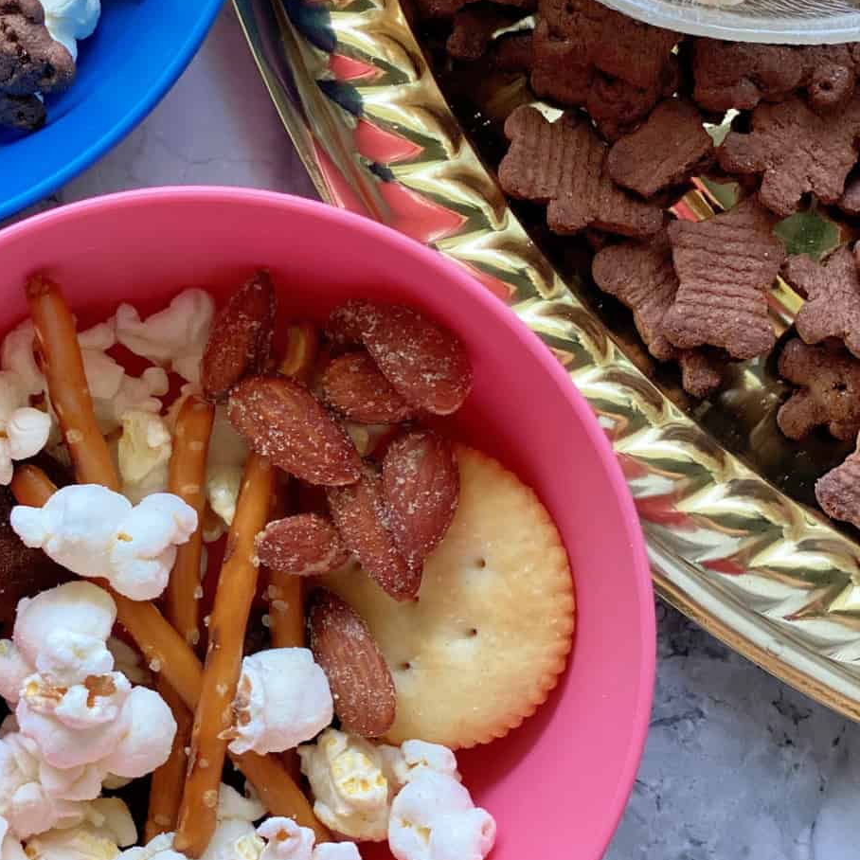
Tip to tip, the pretzel stick at (231, 629) measures about 83 mm.
A ruler laid along the popped popcorn at (109, 535) would read about 26 mm.
The round butter cracker has a width of 43 mm.
In camera coordinates, the pretzel stick at (231, 629) has a depth of 326 mm.
The real-world width of the pretzel stick at (231, 629) is close to 6 mm.
